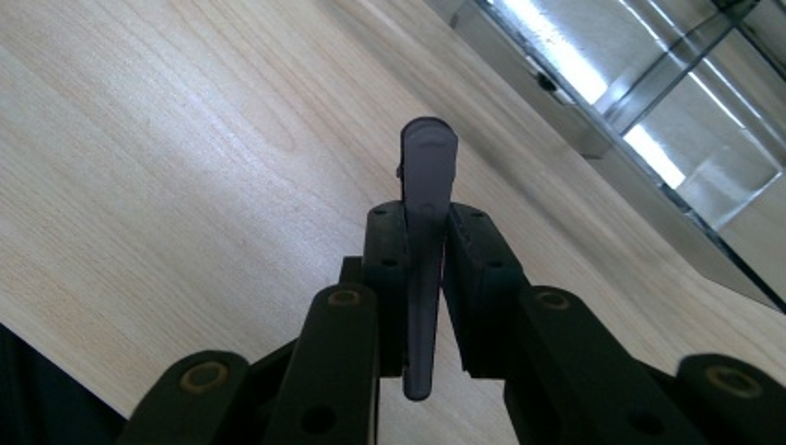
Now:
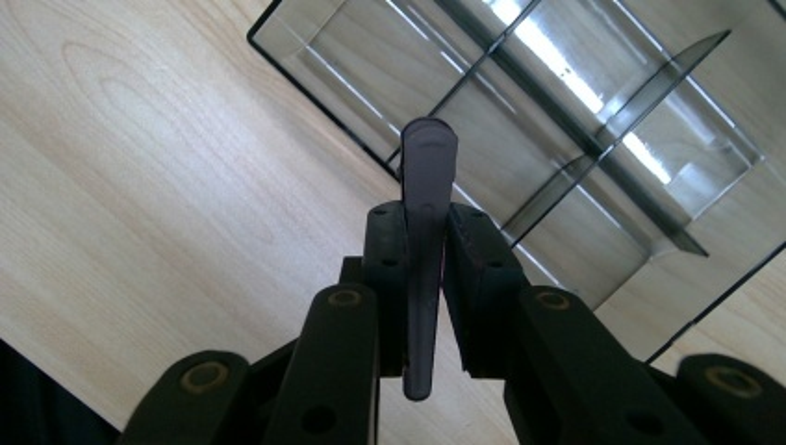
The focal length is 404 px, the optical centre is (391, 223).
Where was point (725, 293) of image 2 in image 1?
out of view
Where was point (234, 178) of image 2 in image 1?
[244, 66]
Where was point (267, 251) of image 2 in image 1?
[287, 163]
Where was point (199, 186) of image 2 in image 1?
[198, 77]
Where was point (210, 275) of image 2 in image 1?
[213, 196]
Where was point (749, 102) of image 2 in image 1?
out of view
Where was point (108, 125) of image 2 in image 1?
out of view
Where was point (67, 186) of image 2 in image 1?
[26, 79]
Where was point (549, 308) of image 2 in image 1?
on the gripper
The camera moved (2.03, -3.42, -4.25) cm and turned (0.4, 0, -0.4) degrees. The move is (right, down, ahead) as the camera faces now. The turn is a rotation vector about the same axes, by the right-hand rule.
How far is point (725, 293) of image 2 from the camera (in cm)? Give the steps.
In image 1: out of view, so can't triangulate
Depth: about 18.7 cm
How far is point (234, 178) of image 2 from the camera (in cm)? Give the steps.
In image 1: (244, 66)
Lens distortion: small
Corrected for the turn = (244, 66) rotated by (-0.4, 0, 0.4) degrees = (245, 68)
Shift in y = 68 - 178 = -110 px
Pixels from centre = 68 - 223 = -155 px
Depth = (focal length * move down - pixels from centre * move ahead) / shift = (404 * (-3.42) - (-155) * (-4.25)) / (-110) = (-1381.68 - 658.75) / (-110) = -2040.43 / (-110) = 18.5 cm
